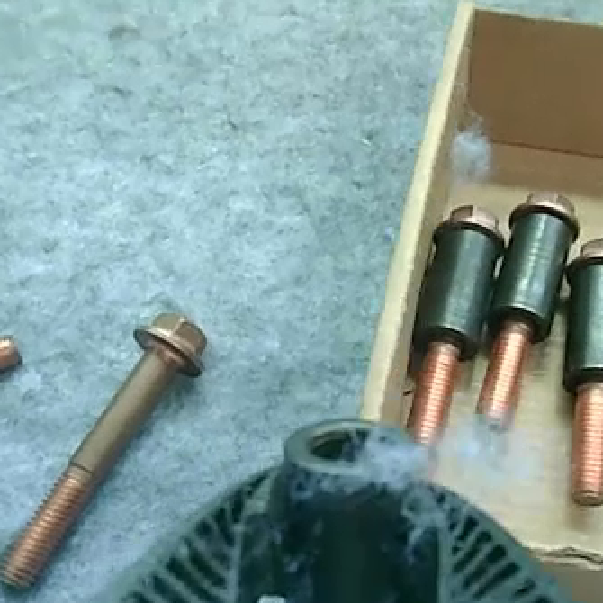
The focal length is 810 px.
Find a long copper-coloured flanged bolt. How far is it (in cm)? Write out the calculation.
Position in the image: (173, 342)
Opposite edges: (30, 586), (187, 319)
Apparent size = √((187 − 30)² + (586 − 319)²) = 310 px
Physical size ≈ 7.3 cm
Depth = focal length × physical size ÷ apparent size = 810 × 7.3 ÷ 310 = 19.1 cm
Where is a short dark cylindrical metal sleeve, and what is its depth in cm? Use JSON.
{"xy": [600, 306], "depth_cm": 21.5}
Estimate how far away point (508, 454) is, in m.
0.209
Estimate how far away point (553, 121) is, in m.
0.257
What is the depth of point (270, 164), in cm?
26.2
